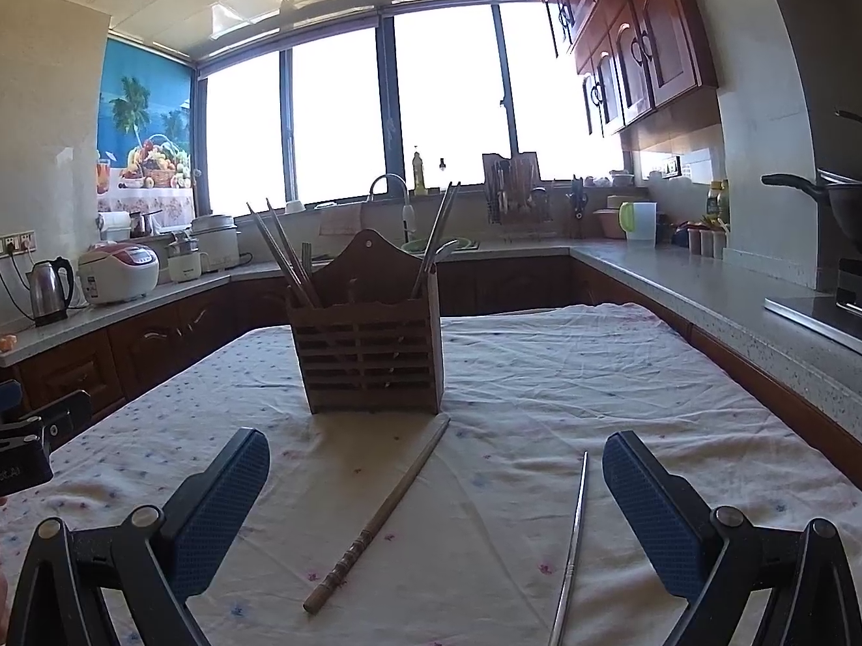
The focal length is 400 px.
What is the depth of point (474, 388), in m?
0.441
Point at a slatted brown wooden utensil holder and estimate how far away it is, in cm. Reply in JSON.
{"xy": [368, 349], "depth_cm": 38.7}
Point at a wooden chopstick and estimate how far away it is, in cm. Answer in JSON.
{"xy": [441, 422], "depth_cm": 37.5}
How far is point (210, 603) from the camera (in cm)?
15.9
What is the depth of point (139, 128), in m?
1.634
